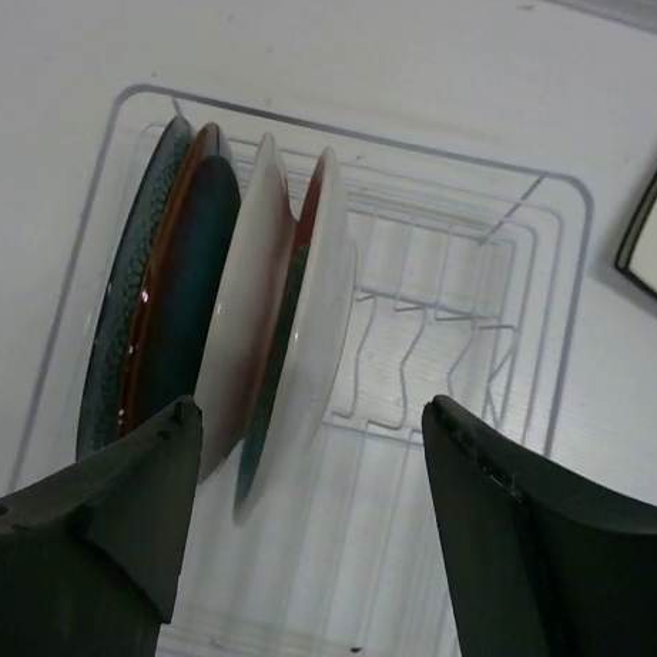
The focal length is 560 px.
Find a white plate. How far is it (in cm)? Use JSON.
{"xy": [240, 337], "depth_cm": 24.2}
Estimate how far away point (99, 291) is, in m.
0.441
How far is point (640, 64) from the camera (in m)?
0.463
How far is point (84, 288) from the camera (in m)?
0.441
